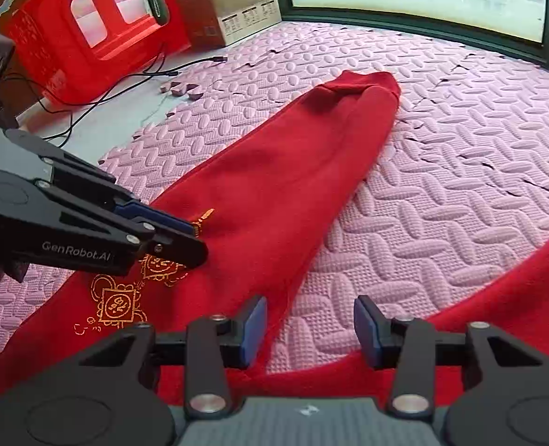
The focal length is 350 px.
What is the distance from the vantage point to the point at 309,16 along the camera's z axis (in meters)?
0.639

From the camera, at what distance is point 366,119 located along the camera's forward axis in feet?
0.885

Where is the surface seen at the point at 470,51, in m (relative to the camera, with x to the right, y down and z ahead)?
(0.274, -0.247, 0.391)

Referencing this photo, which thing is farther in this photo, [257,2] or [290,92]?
[257,2]

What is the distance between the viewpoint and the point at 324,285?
197 millimetres

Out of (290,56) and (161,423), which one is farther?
(290,56)

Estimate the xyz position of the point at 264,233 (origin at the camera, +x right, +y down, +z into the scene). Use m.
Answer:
(-0.007, 0.006, 0.215)

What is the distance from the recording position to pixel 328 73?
40.3cm

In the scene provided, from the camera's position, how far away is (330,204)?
226 millimetres

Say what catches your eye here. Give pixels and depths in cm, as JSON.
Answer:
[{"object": "cardboard box", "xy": [229, 9], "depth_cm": 59.9}, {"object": "red plastic stool", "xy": [52, 35], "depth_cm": 49.0}]

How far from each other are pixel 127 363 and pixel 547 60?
0.568m

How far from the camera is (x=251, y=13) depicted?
0.637 m

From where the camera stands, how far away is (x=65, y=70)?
0.547m

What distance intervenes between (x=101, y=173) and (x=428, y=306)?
0.215 m

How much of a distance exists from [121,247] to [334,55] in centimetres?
41.2

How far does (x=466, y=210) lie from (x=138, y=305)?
0.225 meters

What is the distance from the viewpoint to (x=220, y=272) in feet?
0.665

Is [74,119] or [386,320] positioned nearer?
[386,320]
